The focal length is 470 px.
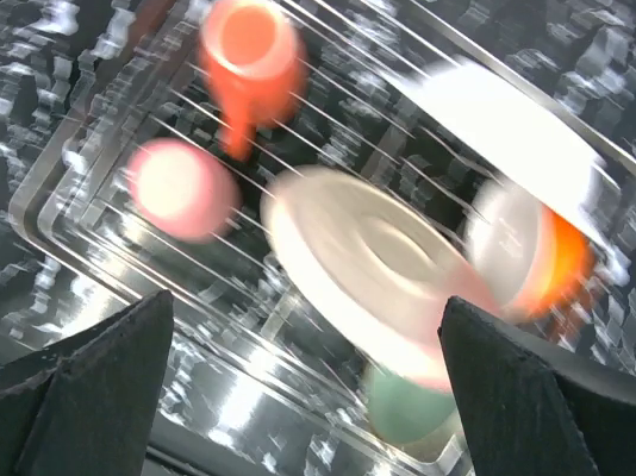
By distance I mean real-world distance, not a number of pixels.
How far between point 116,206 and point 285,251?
240mm

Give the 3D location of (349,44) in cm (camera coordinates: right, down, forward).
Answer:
(3.1, -19.2, 46.7)

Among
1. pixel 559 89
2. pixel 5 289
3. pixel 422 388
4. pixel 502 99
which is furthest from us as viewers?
pixel 559 89

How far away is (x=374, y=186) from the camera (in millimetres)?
469

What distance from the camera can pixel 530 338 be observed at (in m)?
0.107

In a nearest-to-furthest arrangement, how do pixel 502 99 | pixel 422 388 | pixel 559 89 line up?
pixel 502 99 < pixel 422 388 < pixel 559 89

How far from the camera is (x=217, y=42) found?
32.7 centimetres

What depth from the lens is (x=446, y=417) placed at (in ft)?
1.084

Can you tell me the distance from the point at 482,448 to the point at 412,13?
45.8cm

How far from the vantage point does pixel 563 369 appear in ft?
0.289

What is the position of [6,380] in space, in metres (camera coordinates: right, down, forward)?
(-0.054, 0.025, 0.078)

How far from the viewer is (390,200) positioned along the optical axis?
16.78 inches

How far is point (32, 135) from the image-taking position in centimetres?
43.6

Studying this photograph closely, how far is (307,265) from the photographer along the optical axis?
27.3cm

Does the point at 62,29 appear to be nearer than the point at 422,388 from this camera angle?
No

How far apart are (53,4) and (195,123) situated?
176 millimetres

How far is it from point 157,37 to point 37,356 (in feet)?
1.410

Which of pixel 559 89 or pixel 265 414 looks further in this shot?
pixel 559 89

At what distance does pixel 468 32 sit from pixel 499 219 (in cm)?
21.2

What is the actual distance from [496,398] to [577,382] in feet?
0.093

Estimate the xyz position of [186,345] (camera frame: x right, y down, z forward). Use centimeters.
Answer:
(-12.8, 10.5, 44.8)

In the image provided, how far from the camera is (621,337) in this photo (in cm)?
49.1

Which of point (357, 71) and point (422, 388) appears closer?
point (422, 388)
